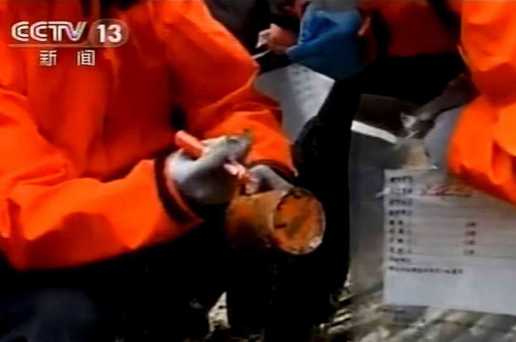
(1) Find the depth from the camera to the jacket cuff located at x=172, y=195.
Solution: About 3.23 m
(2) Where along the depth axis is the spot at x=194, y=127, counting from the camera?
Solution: About 3.52 m
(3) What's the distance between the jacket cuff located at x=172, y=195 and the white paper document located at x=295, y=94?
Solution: About 0.54 m
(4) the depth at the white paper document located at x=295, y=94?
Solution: About 3.68 m
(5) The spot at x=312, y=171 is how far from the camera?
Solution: About 3.64 m
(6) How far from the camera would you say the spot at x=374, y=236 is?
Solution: About 3.62 m
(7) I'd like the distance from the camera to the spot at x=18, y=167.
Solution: About 3.25 m
